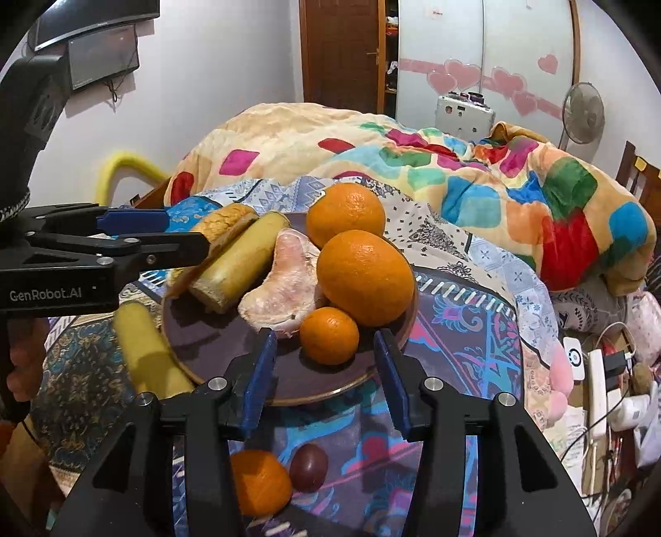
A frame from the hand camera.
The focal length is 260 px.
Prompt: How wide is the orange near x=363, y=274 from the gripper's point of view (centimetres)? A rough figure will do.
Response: 6 centimetres

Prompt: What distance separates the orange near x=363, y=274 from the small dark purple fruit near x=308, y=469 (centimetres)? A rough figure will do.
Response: 10 centimetres

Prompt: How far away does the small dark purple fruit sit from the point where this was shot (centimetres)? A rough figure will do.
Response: 10 centimetres

